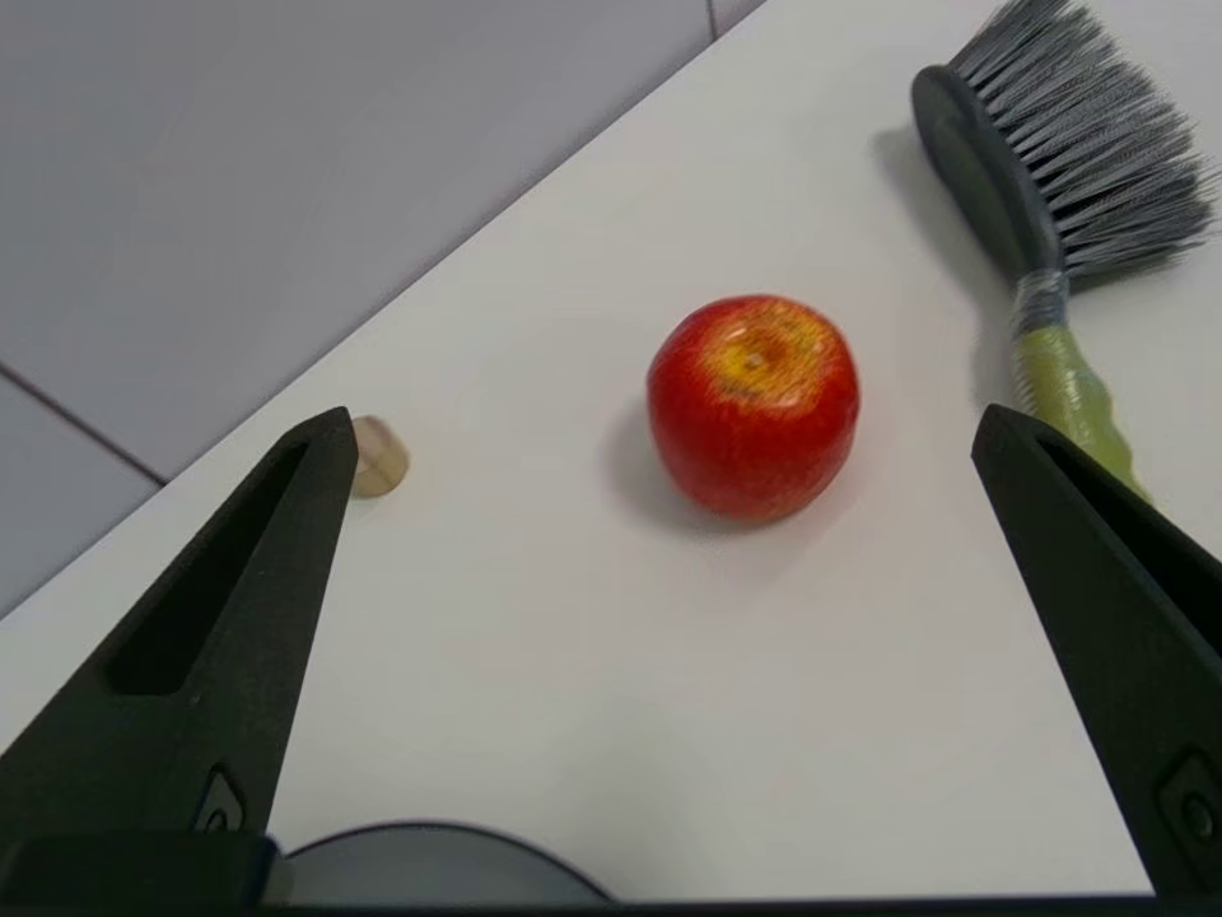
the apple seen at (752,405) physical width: 7.4 cm.
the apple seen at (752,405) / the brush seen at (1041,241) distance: 14.3 cm.
